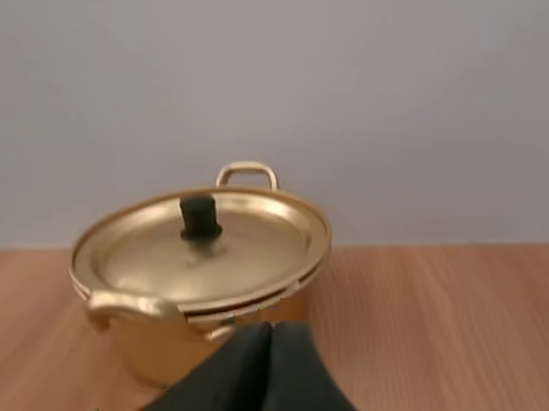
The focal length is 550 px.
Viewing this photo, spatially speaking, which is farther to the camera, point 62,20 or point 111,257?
point 62,20

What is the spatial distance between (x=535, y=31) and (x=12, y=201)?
0.478 meters

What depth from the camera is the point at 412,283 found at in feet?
1.435

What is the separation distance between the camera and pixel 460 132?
0.454 m

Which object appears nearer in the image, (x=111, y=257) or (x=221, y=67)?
(x=111, y=257)

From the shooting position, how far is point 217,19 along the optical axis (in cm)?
43.9

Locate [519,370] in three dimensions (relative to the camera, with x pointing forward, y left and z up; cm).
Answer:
(33.3, -15.6, -10.5)

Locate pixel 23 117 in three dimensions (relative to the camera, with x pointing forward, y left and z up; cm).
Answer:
(49.5, 21.3, 7.5)

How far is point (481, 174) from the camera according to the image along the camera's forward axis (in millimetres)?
467

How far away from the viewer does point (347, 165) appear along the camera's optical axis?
1.570ft

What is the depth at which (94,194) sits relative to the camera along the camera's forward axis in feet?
1.701

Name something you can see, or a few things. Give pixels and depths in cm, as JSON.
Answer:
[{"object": "pot", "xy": [201, 269], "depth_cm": 33.5}]

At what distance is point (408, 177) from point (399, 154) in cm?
2.2

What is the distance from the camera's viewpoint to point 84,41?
460 millimetres

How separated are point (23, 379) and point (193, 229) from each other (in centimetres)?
14.7

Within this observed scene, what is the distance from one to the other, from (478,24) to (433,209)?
163 mm

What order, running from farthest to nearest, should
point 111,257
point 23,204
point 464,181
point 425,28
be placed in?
1. point 23,204
2. point 464,181
3. point 425,28
4. point 111,257

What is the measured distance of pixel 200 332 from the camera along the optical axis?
0.306 meters
